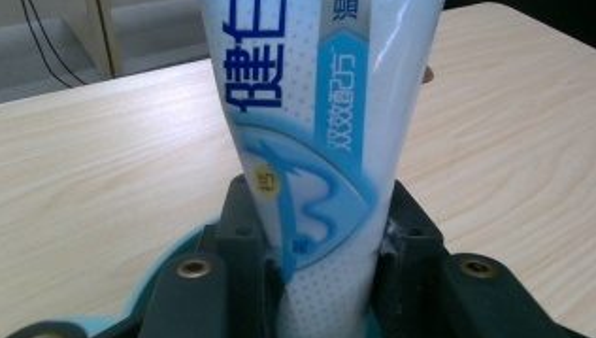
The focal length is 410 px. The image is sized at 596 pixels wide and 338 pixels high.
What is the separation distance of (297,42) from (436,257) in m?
0.047

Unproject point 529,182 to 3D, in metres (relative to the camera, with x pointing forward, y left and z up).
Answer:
(0.305, -0.167, -0.010)

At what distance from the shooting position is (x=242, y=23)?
70 millimetres

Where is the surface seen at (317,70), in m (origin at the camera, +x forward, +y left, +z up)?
(0.072, -0.003, 0.017)

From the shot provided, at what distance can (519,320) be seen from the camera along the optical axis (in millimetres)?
62

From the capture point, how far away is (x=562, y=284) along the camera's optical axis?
24.5cm

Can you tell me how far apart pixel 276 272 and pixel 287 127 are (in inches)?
1.17

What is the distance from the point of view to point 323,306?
8.2 centimetres

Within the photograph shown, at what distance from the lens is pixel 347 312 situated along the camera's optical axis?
84 mm

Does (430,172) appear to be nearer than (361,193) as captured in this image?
No

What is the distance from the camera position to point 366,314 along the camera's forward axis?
0.289 feet

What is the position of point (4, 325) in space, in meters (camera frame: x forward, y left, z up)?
(0.179, 0.136, -0.073)

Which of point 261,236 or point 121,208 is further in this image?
point 121,208

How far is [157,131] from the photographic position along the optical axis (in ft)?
0.941

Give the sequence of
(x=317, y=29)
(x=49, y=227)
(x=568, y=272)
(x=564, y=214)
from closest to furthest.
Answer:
1. (x=317, y=29)
2. (x=49, y=227)
3. (x=568, y=272)
4. (x=564, y=214)

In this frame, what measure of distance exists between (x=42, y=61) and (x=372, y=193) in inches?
65.44

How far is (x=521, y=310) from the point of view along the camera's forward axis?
64 mm

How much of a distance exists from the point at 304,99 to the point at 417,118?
0.289 m

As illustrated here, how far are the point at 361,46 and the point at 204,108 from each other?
0.257 metres

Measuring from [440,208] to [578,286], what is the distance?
3.40 inches

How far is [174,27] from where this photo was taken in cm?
171.0

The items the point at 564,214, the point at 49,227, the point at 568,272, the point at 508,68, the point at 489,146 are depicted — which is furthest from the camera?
the point at 508,68

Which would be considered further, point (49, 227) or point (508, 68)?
point (508, 68)
